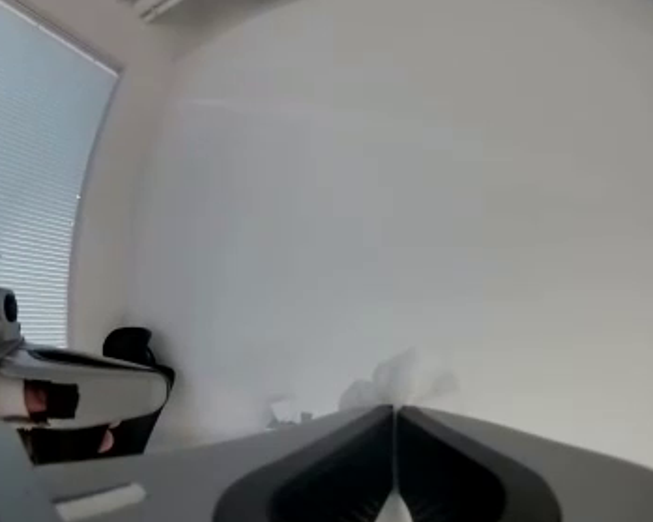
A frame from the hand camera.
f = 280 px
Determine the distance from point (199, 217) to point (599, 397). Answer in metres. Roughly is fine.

1.40

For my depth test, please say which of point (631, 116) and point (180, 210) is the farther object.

point (180, 210)

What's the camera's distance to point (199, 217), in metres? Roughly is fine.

1.08

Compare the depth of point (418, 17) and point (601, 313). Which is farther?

point (418, 17)

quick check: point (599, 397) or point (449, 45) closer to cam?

point (599, 397)

